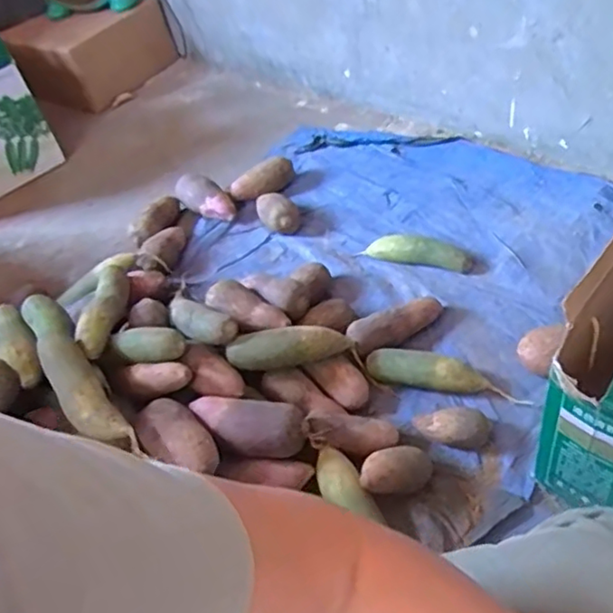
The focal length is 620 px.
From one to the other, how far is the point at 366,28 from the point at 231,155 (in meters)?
0.457

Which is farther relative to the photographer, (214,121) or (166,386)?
(214,121)

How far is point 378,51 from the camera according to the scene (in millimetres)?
1404

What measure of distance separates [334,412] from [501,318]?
34.6 cm

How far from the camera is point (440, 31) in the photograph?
1.265 m

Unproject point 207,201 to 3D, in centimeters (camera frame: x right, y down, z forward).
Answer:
(-20.3, -22.1, 131.3)

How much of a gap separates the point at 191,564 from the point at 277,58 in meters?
1.561

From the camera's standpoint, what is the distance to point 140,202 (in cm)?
138.3

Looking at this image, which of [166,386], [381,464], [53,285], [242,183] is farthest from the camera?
[242,183]

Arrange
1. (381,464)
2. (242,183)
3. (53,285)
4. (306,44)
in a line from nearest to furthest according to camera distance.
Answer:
(381,464)
(53,285)
(242,183)
(306,44)

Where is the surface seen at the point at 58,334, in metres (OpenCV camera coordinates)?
(-0.352, 0.040, 0.931)

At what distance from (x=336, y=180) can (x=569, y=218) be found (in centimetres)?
50.7

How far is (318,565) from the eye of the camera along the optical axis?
26.4 centimetres

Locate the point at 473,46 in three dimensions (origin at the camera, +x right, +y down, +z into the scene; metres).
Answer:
(0.347, -0.541, 1.236)

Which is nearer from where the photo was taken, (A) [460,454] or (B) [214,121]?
(A) [460,454]

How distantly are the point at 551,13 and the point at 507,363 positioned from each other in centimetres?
64.9

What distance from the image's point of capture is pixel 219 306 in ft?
3.280

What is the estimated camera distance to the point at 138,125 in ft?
5.404

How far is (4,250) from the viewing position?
1.321 metres

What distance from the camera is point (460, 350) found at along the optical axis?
3.314 feet

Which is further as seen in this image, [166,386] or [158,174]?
[158,174]

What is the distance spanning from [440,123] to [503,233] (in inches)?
15.18

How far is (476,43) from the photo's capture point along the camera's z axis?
122.3 centimetres
